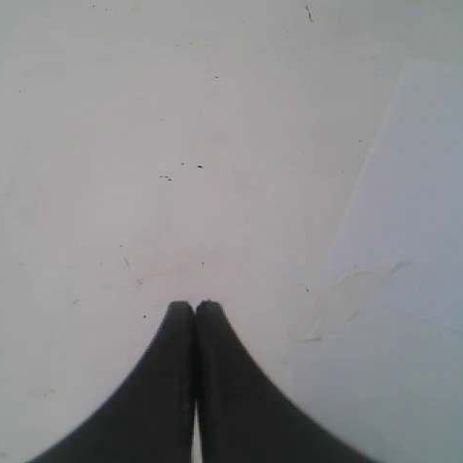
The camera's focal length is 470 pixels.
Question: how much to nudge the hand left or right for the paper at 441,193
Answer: 5.9 inches to the right

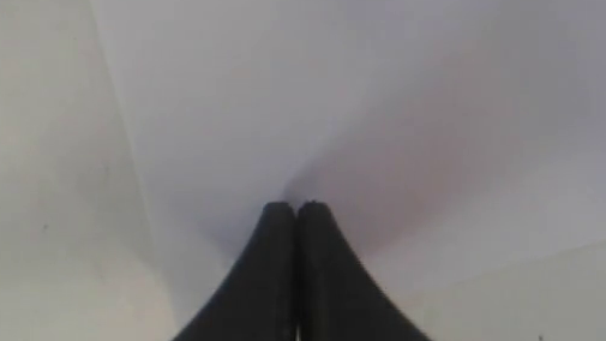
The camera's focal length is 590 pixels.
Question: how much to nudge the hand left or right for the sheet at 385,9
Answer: 0.7 inches to the right

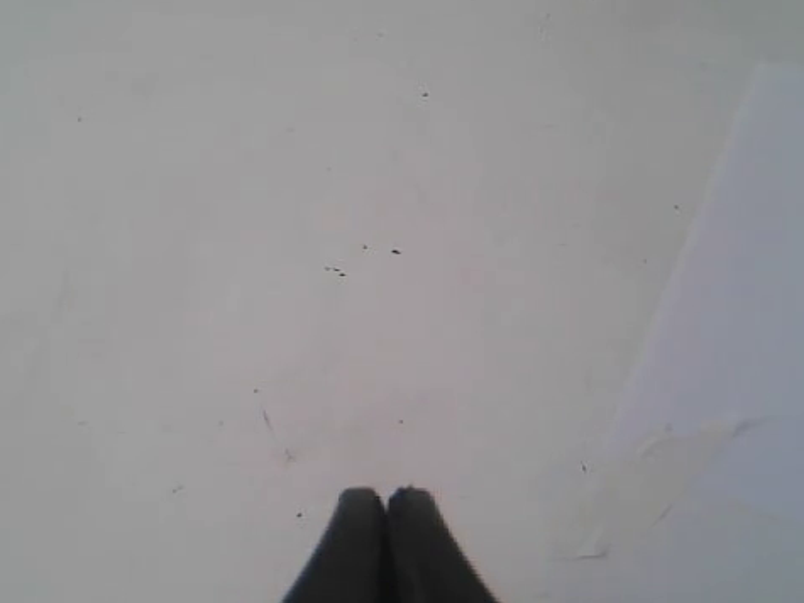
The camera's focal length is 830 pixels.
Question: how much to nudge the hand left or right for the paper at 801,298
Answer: 5.7 inches to the right

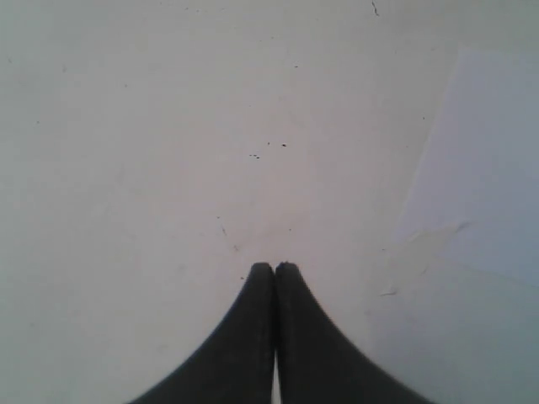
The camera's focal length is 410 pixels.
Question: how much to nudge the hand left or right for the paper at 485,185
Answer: 5.4 inches to the right

